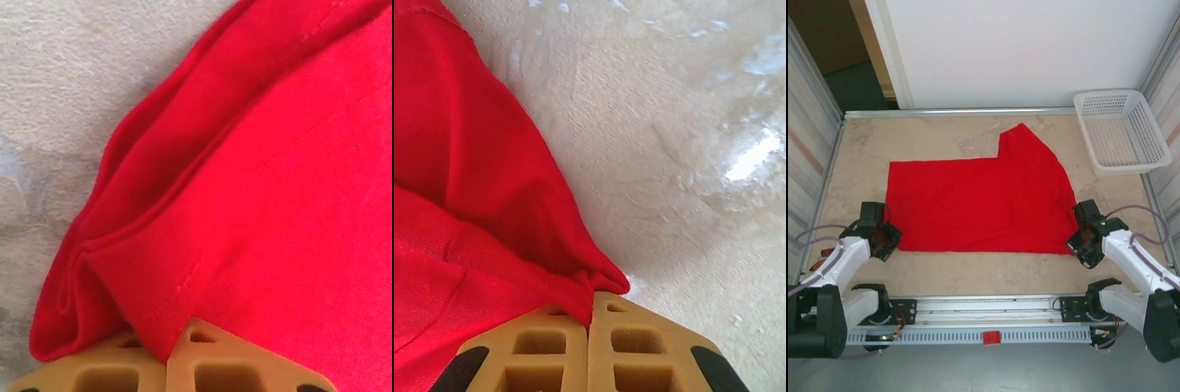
**Does the red hem at pixel (144, 297) lie beyond 5 cm of the camera? True or false?**
true

**the depth at the point at (389, 256)?**
11.3 cm

**Is the camera closer to the point at (332, 67) than to the point at (301, 330)? True or false?**
true

**For this image, determine the depth of the point at (234, 172).**
8.5 cm

**In this picture, how far from the camera is the point at (179, 269)?**
7.8 cm

**In this image, is the point at (158, 133) over 5 cm away from the camera? True or false?**
true

**What's the as-the-crow-flies distance from the red hem at pixel (144, 297) to the point at (175, 140)?**
3.0 cm

**How far off is the point at (175, 140) from whoever took this picture?**
7.9 cm

